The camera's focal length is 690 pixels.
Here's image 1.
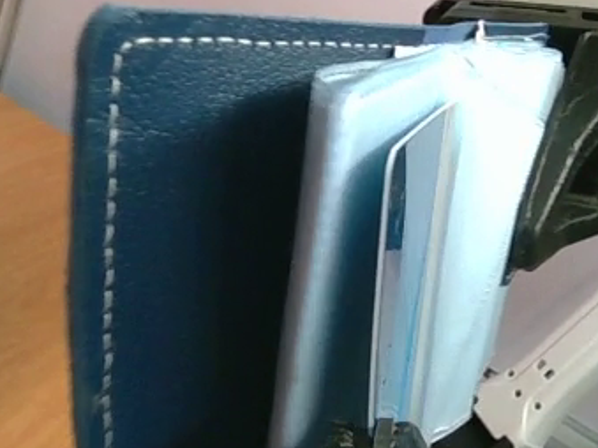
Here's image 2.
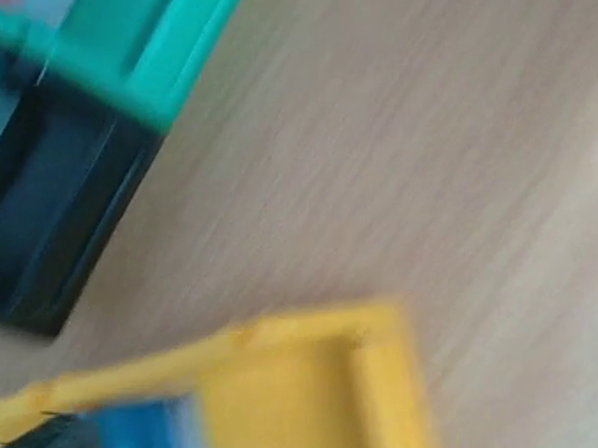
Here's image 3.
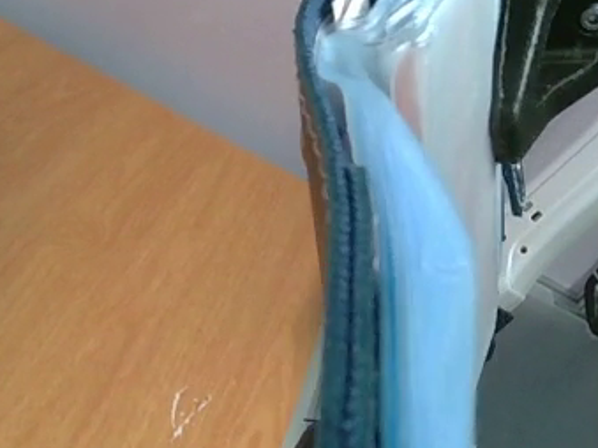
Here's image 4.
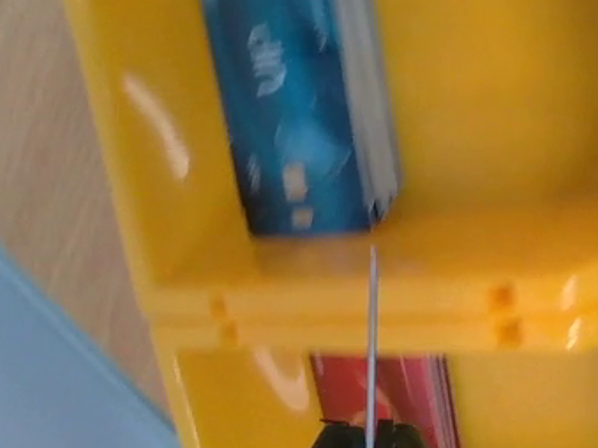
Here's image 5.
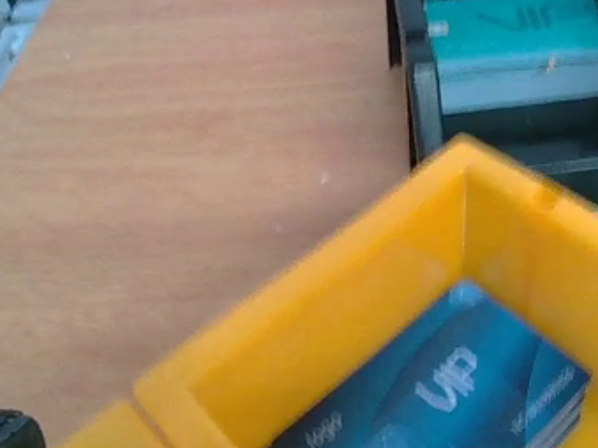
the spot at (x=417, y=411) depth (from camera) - 201 mm
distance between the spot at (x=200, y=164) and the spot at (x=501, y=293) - 169 mm
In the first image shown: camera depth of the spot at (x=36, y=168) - 853 mm
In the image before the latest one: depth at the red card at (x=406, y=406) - 261 mm
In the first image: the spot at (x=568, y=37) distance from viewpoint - 199 mm
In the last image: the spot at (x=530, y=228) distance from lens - 191 mm
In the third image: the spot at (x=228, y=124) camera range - 837 mm
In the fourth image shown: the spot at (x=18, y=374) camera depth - 427 mm
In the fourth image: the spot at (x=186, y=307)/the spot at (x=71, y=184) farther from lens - the spot at (x=71, y=184)
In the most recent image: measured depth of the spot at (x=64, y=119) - 377 mm
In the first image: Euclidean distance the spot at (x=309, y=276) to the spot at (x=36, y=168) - 832 mm
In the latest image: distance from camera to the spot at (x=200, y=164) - 335 mm
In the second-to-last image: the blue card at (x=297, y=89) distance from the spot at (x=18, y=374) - 289 mm
